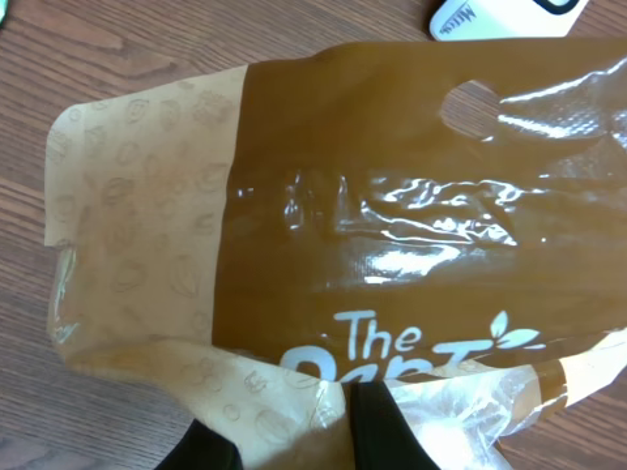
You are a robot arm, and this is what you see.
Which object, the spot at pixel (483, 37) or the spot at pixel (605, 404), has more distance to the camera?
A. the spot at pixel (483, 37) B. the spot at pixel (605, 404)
B
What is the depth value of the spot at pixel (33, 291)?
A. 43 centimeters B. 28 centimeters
B
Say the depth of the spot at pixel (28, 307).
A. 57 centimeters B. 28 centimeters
B
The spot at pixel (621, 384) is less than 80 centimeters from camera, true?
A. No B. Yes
B
